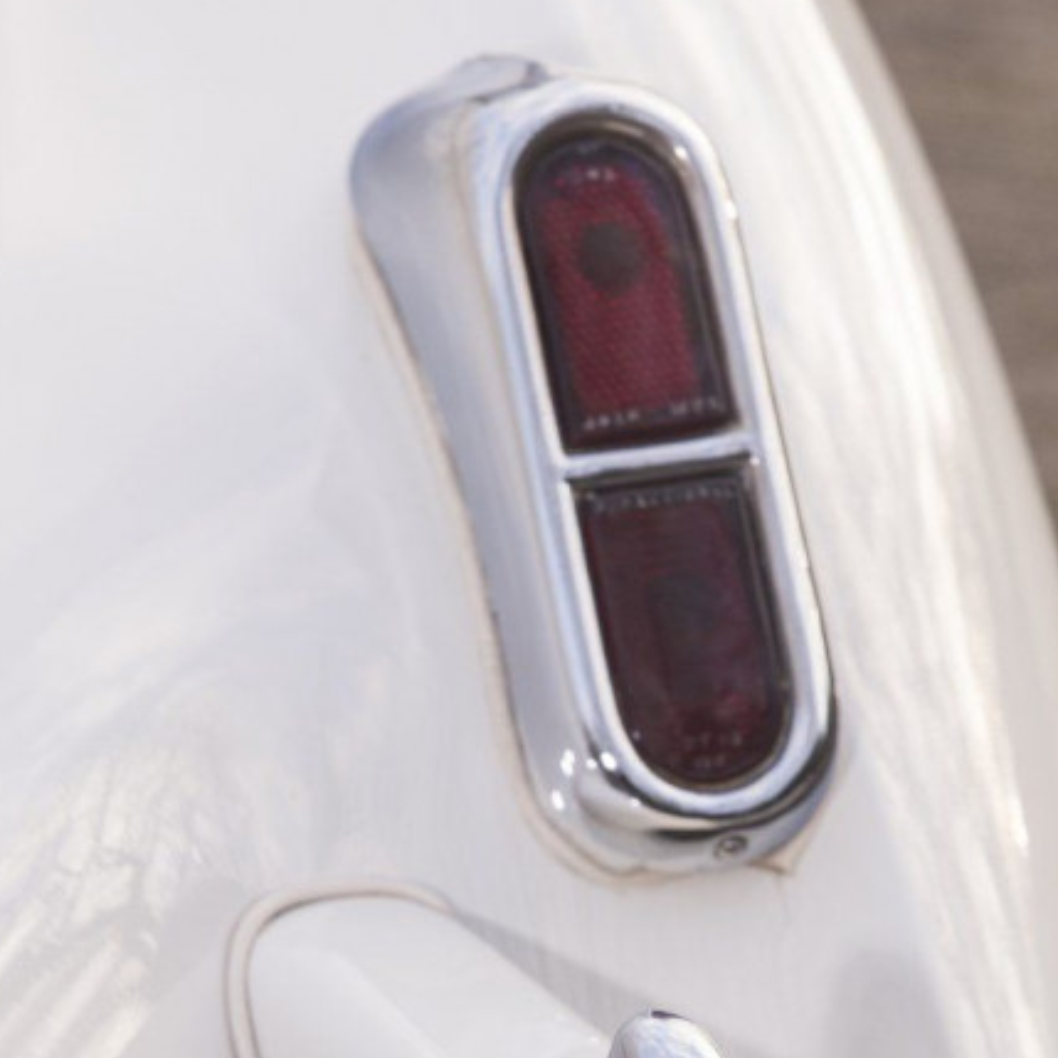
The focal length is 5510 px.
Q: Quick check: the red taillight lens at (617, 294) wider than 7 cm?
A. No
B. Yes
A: A
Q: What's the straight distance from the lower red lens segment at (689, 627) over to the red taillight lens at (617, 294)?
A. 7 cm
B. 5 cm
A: A
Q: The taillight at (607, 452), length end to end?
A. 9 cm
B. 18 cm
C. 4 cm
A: B
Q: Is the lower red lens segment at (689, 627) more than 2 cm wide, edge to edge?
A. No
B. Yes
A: B
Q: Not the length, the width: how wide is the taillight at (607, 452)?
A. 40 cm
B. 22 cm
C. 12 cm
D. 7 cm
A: D
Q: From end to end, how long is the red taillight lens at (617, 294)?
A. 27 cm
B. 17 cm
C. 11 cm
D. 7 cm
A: D
